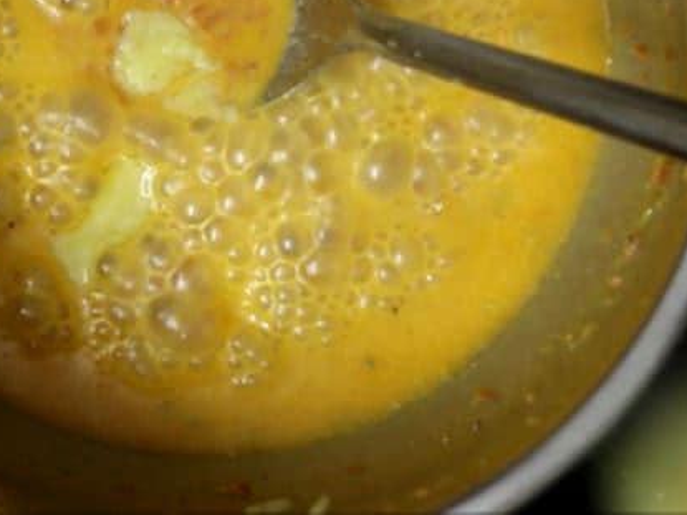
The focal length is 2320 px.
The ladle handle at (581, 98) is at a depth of 510mm.
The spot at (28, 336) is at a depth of 586mm.
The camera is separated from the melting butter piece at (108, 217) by 584mm.
